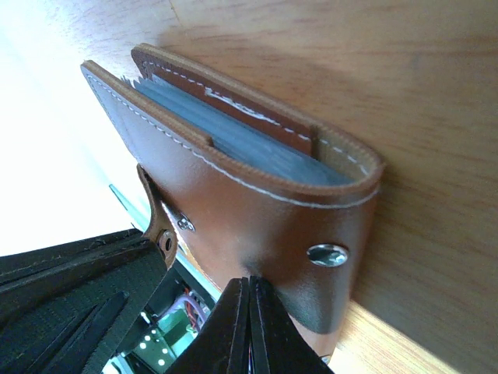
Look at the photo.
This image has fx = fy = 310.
I want to know how far the card holder at (247, 221) is from the camera. Report lengths in mm.

About 63mm.

Teleop check: in the wrist view, should I jog up or down to line up with the card holder at (247, 221), and how far (mm)?

Up: 38mm.

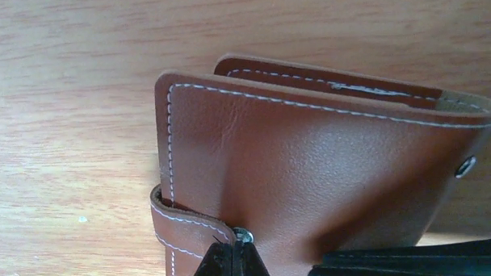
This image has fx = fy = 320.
I want to know how far the small metal stud at (468, 164) is from the camera. Report lengths in mm.

About 81mm.

Teleop check: in the wrist view, should I jog up or down to line up with the brown card holder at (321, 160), and how far (mm)?

Up: 33mm.

